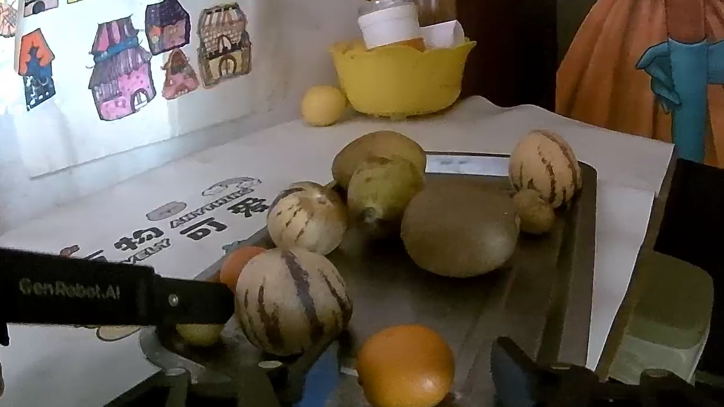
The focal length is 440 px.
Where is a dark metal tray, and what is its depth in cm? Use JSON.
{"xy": [536, 301], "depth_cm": 21.7}
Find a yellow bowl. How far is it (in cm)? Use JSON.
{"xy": [395, 80], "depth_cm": 53.8}
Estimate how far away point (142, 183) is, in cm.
42.4
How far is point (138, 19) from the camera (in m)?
0.378
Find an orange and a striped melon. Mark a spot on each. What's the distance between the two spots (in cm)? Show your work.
Orange: pixel (405, 365), depth ≈ 14.8 cm
Striped melon: pixel (293, 303), depth ≈ 17.6 cm
Gap across the image ≈ 4.9 cm
Depth gap = 17.6 − 14.8 = 2.8 cm
Distance = √(gap across the image² + depth gap²) = √(4.9² + 2.8²) = 5.6 cm
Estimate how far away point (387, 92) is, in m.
0.553
